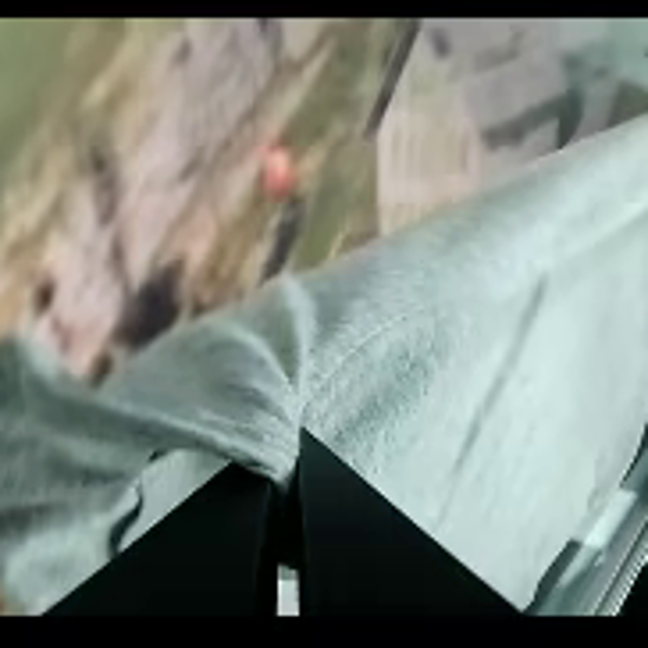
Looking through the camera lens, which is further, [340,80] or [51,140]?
[340,80]

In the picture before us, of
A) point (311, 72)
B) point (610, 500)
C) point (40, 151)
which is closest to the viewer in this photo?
point (40, 151)

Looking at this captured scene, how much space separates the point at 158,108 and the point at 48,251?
0.186 feet

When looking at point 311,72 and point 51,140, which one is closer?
point 51,140

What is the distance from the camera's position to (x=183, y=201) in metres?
0.27

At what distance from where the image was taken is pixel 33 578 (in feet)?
0.76

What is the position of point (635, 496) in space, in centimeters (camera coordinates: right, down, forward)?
(30.9, 17.2, 86.3)

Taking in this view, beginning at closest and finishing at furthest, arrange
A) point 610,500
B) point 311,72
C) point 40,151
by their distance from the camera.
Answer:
point 40,151 → point 311,72 → point 610,500

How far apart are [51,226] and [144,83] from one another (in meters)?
0.05

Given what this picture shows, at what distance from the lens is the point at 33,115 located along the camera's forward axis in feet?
0.71

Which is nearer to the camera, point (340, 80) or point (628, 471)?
point (340, 80)

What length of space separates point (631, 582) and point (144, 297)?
709 mm

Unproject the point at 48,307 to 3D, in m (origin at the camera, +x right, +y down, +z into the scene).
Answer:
(-0.075, -0.004, 0.230)

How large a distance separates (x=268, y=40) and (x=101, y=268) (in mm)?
103

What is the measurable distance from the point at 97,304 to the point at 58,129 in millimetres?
51

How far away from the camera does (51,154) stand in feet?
0.73

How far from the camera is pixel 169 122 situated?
0.844ft

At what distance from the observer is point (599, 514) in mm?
734

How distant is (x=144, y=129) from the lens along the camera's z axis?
24.9cm

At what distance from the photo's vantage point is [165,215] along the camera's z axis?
262 mm

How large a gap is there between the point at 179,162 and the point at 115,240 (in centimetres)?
3.5

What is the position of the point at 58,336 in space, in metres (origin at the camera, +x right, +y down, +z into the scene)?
(-0.074, 0.003, 0.235)

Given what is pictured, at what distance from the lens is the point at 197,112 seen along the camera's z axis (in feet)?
0.87
